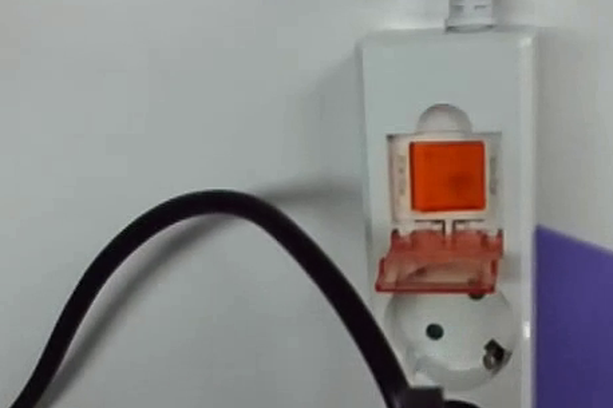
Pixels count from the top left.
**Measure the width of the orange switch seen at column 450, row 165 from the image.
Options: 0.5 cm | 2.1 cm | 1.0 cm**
2.1 cm

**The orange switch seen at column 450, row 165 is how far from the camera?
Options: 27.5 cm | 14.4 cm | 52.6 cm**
27.5 cm

